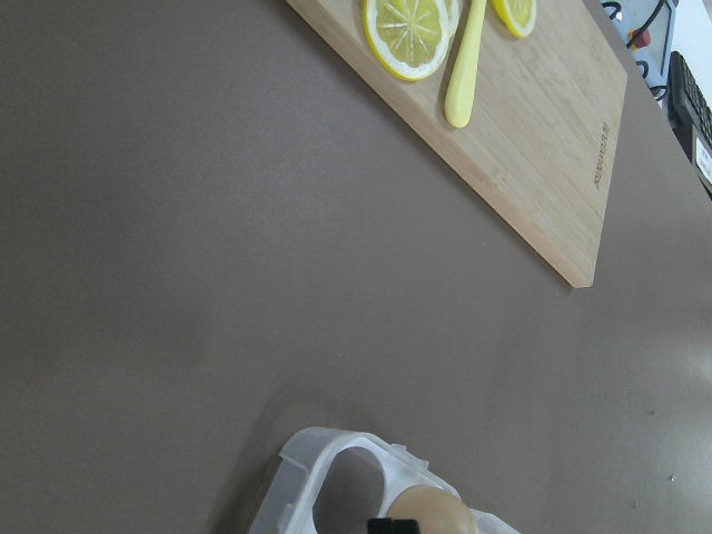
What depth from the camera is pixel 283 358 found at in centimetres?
24.8

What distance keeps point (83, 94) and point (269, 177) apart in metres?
0.085

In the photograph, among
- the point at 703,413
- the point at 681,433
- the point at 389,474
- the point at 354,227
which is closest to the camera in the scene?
the point at 389,474

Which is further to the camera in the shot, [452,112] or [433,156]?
[433,156]

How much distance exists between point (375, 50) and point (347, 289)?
0.130 m

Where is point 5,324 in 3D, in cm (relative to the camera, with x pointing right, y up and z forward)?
(-12.1, -1.9, 17.7)

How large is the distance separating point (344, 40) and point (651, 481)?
50.6 centimetres

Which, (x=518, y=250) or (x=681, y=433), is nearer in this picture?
(x=518, y=250)

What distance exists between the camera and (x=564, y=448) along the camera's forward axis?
40.9 cm

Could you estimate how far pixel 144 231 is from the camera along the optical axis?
0.211 m

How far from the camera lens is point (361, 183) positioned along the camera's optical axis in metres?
0.291

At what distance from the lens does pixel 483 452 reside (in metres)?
0.342

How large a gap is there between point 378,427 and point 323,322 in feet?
0.227

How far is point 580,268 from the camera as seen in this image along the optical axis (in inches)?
16.36

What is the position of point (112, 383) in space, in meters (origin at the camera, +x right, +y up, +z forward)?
(-0.093, -0.043, 0.198)

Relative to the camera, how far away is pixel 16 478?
17.5 cm

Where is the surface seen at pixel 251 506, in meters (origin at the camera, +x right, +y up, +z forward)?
(-0.046, -0.105, 0.230)

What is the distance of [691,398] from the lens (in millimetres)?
602

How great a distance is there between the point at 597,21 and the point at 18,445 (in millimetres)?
584

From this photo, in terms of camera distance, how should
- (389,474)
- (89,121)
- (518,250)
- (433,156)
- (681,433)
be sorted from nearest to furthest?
(89,121) → (389,474) → (433,156) → (518,250) → (681,433)

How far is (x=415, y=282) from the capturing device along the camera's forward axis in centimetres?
31.3

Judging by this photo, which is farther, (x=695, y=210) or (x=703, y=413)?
(x=695, y=210)

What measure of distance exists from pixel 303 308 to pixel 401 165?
11.3 cm
